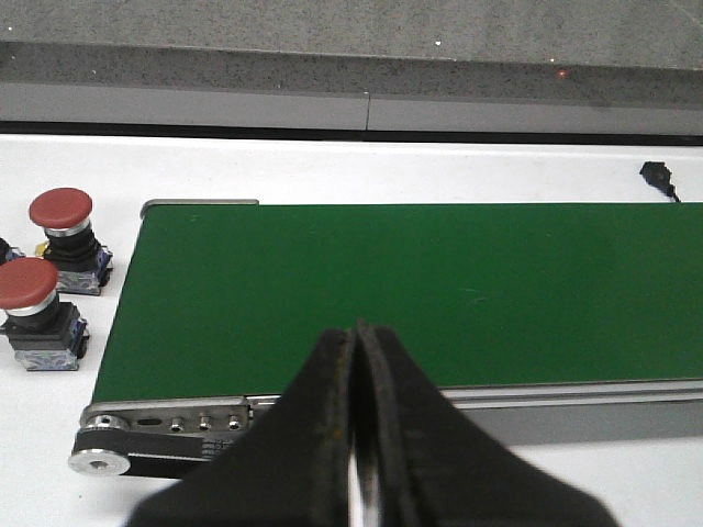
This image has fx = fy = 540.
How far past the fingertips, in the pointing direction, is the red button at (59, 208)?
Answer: Roughly 249 mm.
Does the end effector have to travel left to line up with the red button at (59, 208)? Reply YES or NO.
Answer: YES
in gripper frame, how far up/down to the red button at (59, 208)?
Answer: Down 34 mm.
